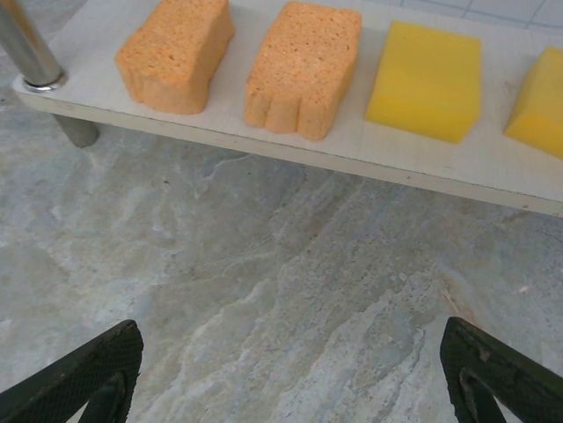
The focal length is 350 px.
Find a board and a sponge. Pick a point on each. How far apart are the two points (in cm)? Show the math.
Board: pixel (491, 167), depth ~ 23.6 cm
Sponge: pixel (427, 85), depth ~ 23.0 cm
Gap across the image ~ 7.2 cm
Depth gap = 23.6 - 23.0 = 0.6 cm
Distance = sqrt(gap across the image**2 + depth gap**2) = sqrt(7.2**2 + 0.6**2) = 7.2 cm
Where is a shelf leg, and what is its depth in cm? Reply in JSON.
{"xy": [22, 41], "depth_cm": 22.2}
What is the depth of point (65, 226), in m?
0.27
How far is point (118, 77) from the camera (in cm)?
25.8
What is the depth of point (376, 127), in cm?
24.8
